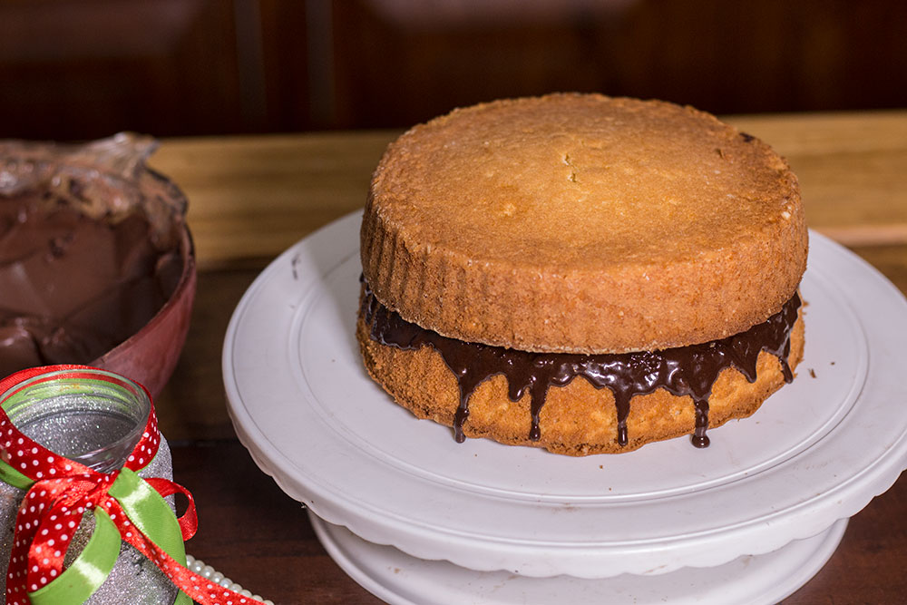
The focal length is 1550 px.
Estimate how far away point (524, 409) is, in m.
0.71
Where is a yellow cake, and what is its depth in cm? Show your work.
Pixel: (582, 272)
Edges: (365, 272), (800, 272)
Apparent span = 800 - 365 = 435 px
True span ~ 20.0 cm
Distance = focal length * true span / apparent span = 1550 * 20.0 / 435 = 71.3 cm
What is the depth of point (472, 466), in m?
0.70
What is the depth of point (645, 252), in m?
0.68
